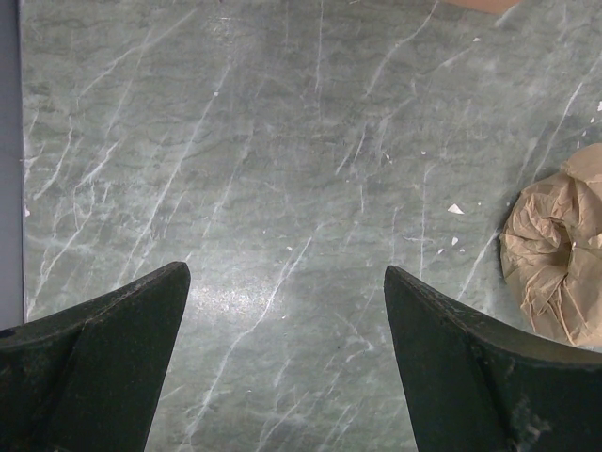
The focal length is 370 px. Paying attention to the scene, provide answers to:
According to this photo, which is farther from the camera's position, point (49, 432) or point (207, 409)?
point (207, 409)

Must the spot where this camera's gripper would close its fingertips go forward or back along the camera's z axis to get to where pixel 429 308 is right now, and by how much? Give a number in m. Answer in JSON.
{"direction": "back", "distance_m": 0.050}

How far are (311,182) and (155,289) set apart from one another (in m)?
0.17

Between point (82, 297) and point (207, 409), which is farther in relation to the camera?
point (207, 409)

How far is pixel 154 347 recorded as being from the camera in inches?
4.62

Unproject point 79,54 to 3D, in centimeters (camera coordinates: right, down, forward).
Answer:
(-14.4, -11.3, 23.7)

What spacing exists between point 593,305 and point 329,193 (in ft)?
0.56

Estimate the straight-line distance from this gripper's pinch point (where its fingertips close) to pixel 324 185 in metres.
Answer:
0.13

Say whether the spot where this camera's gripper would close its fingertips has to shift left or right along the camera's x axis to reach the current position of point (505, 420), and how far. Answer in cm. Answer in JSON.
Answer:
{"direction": "right", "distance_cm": 3.5}

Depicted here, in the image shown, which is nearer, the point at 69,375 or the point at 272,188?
the point at 69,375

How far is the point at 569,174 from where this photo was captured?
230 mm

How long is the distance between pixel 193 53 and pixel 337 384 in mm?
269

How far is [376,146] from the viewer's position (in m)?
0.26

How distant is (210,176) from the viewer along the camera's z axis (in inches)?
10.18

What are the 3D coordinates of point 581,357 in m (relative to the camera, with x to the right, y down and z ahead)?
(0.047, 0.022, 0.061)

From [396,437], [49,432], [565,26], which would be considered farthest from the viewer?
[396,437]

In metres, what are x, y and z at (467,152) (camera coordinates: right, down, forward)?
(0.123, -0.056, 0.269)

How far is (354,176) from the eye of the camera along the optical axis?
0.27 m

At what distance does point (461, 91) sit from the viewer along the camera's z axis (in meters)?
0.26

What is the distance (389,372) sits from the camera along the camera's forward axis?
11.80 inches

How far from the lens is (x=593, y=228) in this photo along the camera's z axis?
0.679ft

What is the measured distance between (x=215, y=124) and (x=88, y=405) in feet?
0.67

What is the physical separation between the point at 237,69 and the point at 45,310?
0.730ft

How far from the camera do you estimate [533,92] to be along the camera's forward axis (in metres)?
0.26

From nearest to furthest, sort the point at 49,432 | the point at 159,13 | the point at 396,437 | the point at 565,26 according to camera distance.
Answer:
1. the point at 49,432
2. the point at 159,13
3. the point at 565,26
4. the point at 396,437

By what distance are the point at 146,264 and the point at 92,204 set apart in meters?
0.06

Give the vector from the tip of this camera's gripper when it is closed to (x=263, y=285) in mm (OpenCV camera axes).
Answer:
(-28, 24, 128)
